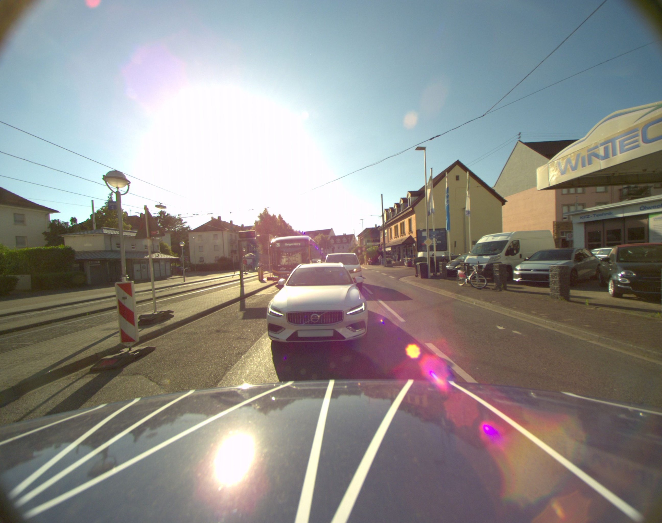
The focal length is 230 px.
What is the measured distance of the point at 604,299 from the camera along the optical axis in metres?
7.07

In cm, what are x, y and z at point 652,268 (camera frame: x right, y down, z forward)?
(849, 12, 617)

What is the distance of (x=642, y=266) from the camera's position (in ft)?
21.0

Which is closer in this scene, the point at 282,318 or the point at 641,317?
the point at 282,318

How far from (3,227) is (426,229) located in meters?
52.7

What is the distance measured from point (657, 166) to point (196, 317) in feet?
47.9

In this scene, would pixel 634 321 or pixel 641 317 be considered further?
pixel 641 317

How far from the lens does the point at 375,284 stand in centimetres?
1436

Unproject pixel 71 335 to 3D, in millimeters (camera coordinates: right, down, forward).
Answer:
(-6911, 1882, 6166)

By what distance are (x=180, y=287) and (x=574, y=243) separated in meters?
30.1

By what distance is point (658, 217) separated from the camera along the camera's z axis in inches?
510

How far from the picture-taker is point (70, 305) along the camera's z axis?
11.2 meters

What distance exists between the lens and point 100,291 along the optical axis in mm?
17326

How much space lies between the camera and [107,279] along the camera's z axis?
2357cm

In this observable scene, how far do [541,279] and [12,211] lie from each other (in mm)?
53462

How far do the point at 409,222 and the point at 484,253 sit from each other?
19652 mm

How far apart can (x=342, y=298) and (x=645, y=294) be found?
26.1 feet

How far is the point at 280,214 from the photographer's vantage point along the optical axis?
69039 mm

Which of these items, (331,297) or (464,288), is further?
(464,288)

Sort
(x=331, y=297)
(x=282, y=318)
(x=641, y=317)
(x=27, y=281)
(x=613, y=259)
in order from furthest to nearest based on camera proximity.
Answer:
(x=27, y=281)
(x=613, y=259)
(x=641, y=317)
(x=331, y=297)
(x=282, y=318)

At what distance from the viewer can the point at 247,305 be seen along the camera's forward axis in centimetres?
909

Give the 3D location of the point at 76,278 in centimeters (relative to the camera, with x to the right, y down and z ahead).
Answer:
(-2261, 129, 2052)

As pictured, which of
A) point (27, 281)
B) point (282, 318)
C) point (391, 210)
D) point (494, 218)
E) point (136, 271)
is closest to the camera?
point (282, 318)
